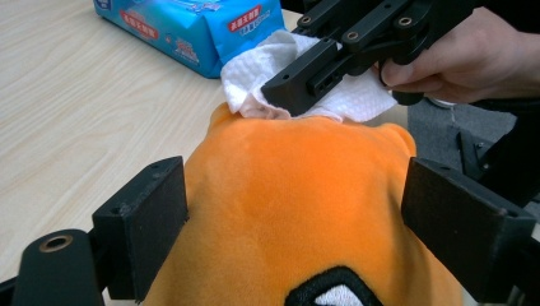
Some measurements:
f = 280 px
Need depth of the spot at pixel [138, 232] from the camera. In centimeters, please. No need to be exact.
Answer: Approximately 6 centimeters.
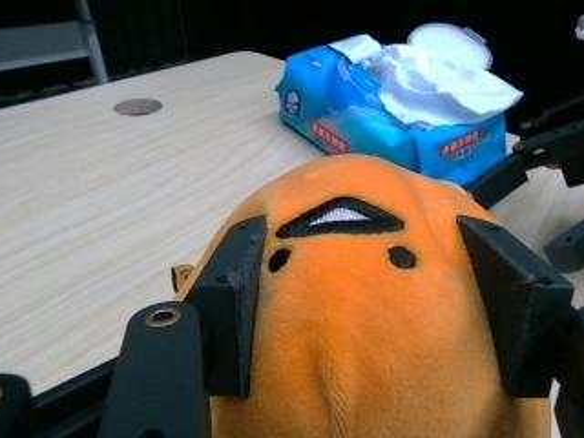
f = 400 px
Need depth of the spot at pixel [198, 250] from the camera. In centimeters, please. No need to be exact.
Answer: Approximately 27 centimeters.
